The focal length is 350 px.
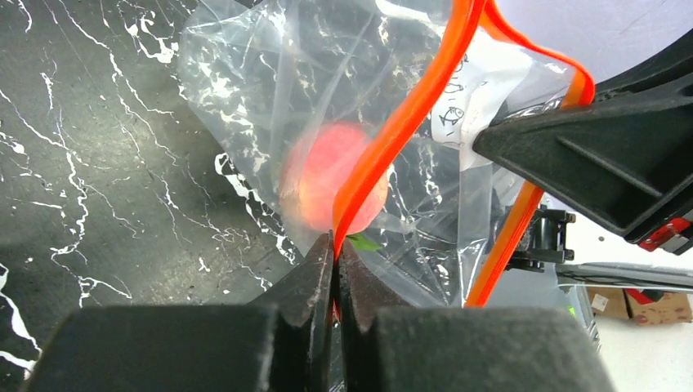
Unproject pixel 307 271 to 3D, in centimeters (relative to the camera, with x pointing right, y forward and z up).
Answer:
(-0.9, 10.2, -2.1)

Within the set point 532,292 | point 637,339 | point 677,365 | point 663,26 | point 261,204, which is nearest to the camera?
point 261,204

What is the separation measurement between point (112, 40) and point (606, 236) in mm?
546

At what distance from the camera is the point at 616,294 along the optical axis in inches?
94.59

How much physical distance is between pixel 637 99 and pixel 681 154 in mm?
32

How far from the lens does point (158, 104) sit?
0.31 metres

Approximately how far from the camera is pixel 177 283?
314 millimetres

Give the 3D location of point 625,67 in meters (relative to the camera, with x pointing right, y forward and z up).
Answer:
(0.442, 0.540, 0.205)

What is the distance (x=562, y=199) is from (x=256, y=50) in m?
0.30

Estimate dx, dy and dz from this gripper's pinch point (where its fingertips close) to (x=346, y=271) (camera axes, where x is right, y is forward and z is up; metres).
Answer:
(0.004, -0.048, -0.002)

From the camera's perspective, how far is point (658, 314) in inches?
88.12

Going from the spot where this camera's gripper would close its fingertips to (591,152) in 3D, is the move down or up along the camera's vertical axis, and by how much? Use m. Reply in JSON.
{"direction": "up", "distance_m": 0.040}

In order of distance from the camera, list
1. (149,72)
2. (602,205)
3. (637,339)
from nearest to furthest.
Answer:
(602,205) < (149,72) < (637,339)

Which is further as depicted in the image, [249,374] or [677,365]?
[677,365]

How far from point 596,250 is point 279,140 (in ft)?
1.28

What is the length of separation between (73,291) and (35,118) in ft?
0.44

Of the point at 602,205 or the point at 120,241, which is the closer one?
the point at 602,205

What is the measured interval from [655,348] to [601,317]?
1.304ft

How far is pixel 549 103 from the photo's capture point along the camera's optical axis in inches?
6.74

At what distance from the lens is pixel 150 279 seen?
302mm

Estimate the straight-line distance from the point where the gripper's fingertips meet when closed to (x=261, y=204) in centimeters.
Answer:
22.9

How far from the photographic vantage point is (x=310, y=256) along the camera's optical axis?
0.377ft

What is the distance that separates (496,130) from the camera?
16.7cm

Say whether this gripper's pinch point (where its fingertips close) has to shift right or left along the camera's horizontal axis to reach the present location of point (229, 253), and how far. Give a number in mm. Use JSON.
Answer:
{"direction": "left", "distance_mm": 105}

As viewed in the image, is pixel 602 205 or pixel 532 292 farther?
pixel 532 292

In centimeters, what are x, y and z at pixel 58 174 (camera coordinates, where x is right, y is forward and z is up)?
(-21.6, 26.7, 1.9)

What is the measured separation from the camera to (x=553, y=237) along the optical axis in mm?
431
